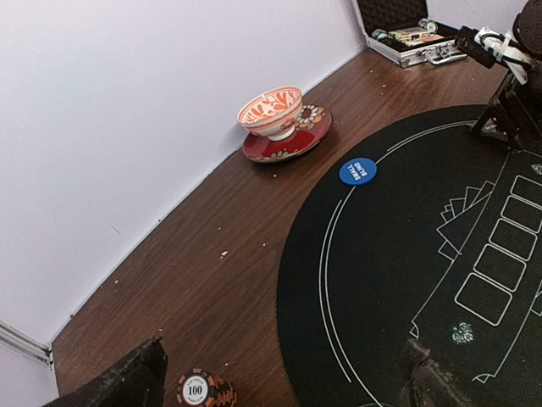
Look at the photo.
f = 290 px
- Tell me how much farther the gripper must advance to line up with the blue disc.
Options: 7.4 in | 5.1 in | 3.5 in | 10.8 in
- 10.8 in
- Quick one: lateral offset from the jaws to the blue disc?
Options: 3.8 in to the right | 3.8 in to the left
- 3.8 in to the right
